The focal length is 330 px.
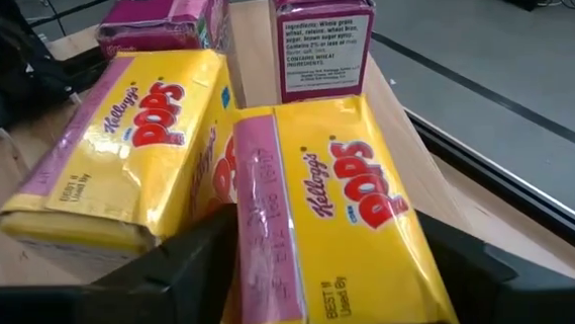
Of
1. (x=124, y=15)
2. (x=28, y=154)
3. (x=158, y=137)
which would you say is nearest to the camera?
(x=158, y=137)

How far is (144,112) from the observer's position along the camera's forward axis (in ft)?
0.31

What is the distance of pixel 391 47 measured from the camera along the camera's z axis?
2.05 m

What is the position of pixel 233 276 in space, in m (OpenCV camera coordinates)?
(-0.016, 0.034, 0.096)

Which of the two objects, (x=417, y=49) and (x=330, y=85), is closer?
(x=330, y=85)

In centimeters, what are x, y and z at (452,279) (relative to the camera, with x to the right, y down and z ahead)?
(3.6, 2.6, 7.1)

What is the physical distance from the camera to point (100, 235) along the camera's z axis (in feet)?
0.25

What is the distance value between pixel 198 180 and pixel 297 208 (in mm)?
34

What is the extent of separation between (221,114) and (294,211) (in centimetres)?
5.1

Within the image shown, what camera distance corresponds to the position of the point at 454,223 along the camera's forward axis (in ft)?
0.67

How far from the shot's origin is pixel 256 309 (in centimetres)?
6.5

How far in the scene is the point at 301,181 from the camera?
0.263 ft

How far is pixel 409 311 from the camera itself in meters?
0.06

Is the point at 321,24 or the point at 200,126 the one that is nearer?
the point at 200,126

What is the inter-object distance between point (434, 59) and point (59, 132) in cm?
199.6

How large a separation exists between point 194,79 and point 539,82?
88.69 inches

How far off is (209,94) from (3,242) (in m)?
0.42

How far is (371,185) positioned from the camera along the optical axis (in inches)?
3.11

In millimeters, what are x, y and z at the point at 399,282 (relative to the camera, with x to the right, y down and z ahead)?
(23, 24, 66)

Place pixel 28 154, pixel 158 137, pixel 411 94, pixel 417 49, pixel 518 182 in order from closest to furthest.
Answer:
pixel 158 137 → pixel 518 182 → pixel 28 154 → pixel 411 94 → pixel 417 49

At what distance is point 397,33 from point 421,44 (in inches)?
6.94

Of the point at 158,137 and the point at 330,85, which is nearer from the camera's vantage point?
the point at 158,137

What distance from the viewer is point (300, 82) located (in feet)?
0.53
